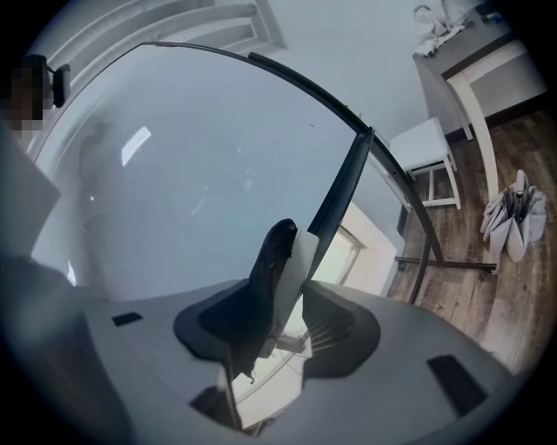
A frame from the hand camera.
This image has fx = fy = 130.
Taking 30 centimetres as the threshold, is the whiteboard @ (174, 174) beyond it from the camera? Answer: nope
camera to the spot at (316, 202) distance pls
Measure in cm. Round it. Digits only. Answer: 19
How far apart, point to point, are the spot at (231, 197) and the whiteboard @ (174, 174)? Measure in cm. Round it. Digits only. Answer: 9
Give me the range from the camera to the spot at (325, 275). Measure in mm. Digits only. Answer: 1076
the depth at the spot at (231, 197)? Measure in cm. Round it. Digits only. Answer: 16
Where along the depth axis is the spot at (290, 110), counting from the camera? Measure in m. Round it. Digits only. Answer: 0.19
